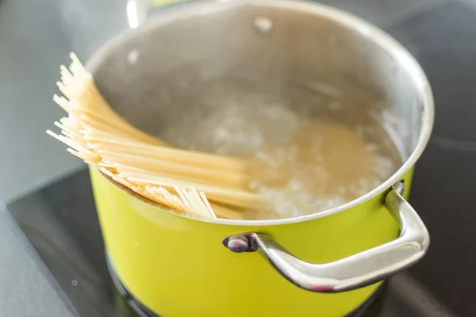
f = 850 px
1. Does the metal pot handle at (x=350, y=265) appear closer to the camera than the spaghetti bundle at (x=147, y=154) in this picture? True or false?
true
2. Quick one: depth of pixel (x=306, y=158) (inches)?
23.6 in
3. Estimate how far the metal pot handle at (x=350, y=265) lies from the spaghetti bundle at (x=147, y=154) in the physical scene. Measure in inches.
5.8 in
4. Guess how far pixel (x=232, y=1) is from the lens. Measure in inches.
22.6 in
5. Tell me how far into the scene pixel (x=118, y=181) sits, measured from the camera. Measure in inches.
17.0 in
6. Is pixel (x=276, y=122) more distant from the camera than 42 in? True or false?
false
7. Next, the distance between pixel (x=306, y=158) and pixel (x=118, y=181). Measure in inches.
7.9 in
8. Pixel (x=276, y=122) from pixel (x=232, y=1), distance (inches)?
4.2 in
